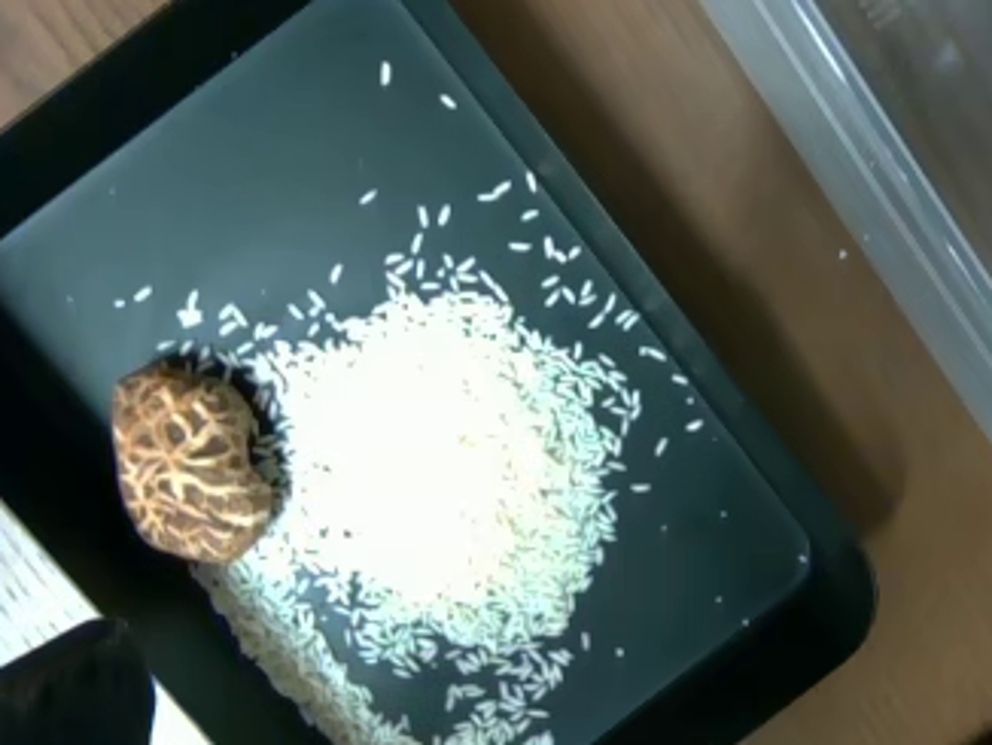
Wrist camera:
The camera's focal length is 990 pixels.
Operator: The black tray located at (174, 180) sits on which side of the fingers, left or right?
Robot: left
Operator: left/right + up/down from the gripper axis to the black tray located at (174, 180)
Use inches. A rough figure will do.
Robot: left by 6 in, down by 1 in
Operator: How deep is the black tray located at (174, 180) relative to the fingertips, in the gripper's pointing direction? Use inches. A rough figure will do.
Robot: 9 in
